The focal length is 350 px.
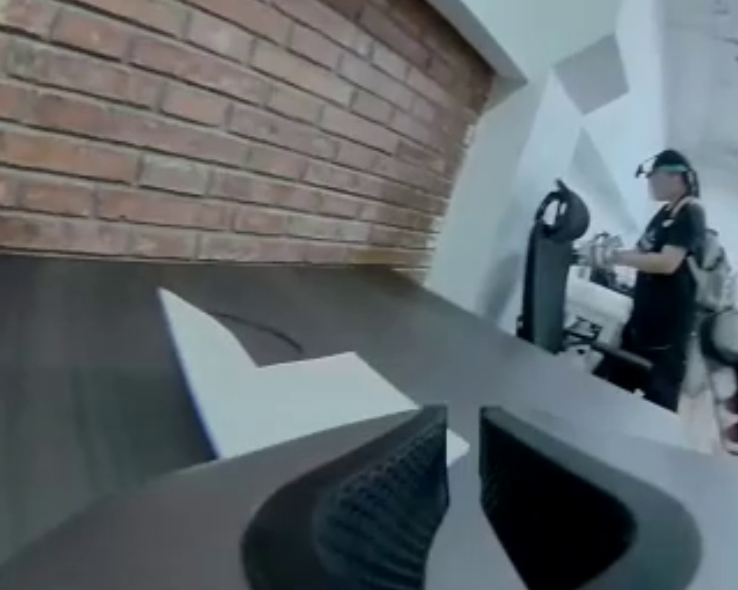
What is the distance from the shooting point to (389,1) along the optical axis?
61.1cm

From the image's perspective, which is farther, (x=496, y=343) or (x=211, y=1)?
(x=496, y=343)

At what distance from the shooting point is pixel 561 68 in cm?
80.0

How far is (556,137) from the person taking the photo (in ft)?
3.162

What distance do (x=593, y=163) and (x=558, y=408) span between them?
67.23 inches

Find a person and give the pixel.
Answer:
[665,264]

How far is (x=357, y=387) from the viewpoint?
0.433 m

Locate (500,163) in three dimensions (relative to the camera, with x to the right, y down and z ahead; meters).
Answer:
(0.380, -0.393, 0.934)

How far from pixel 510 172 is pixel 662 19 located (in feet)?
8.500

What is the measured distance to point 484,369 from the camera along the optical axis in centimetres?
55.6

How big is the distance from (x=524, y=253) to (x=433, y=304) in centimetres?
51.8

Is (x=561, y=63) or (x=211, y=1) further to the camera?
(x=561, y=63)

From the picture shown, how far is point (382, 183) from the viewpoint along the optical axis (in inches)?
33.56

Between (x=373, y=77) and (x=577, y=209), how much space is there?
26.50 inches

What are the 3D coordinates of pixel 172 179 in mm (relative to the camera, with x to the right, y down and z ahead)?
(-335, -181, 557)

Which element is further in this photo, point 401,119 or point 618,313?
point 618,313

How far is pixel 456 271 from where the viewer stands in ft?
3.495

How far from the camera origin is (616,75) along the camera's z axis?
803mm
